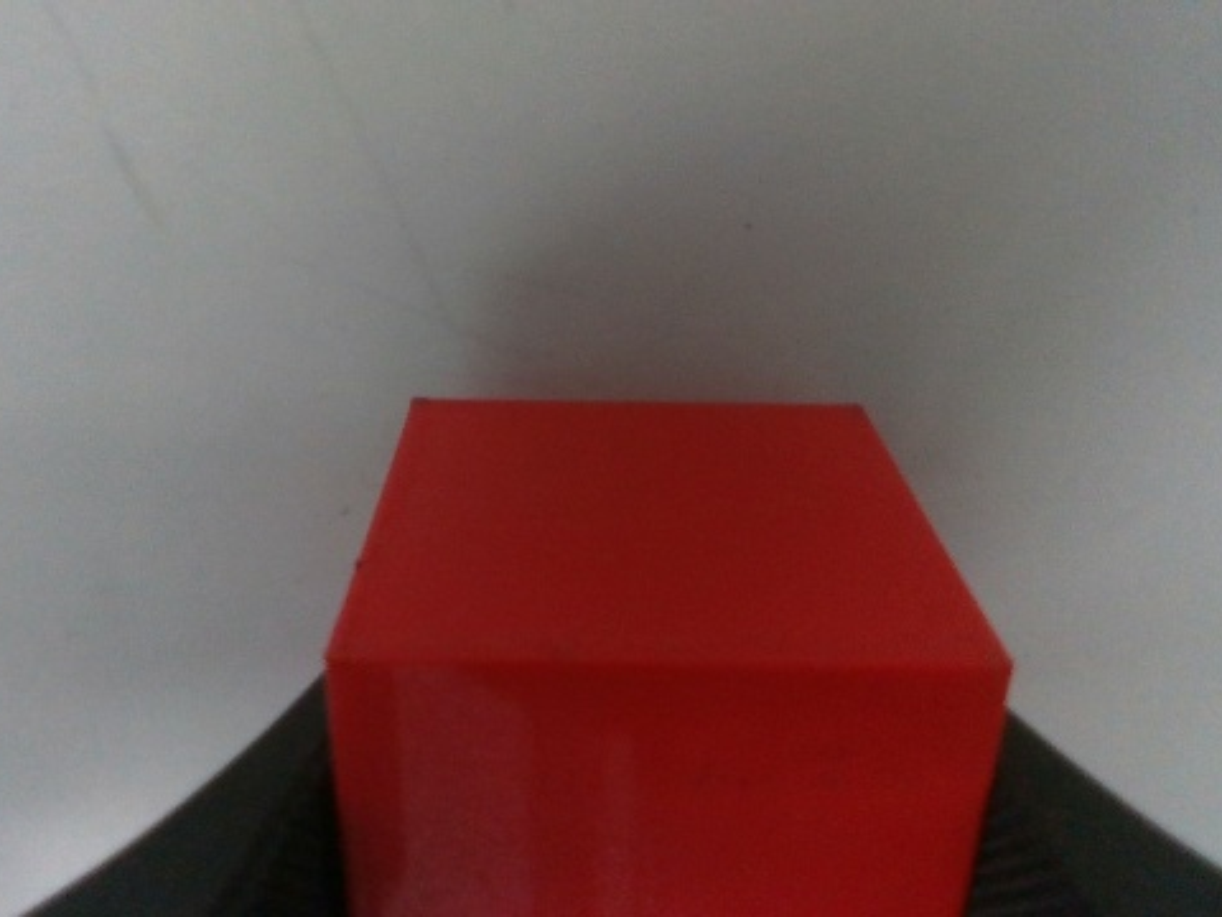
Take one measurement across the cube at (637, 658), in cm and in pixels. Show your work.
Actual span: about 4.9 cm
Edges: (327, 658), (1006, 658)
Span in the image = 1006 - 327 = 679 px
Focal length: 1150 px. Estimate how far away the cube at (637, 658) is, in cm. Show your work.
Distance = focal length * actual span / span in the image = 1150 * 4.9 / 679 = 8.3 cm
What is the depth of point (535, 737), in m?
0.084
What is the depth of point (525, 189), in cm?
12.3
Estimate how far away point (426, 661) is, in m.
0.082
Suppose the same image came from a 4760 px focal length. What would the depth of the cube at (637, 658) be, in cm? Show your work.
Distance = focal length * actual span / span in the image = 4760 * 4.9 / 679 = 34.4 cm
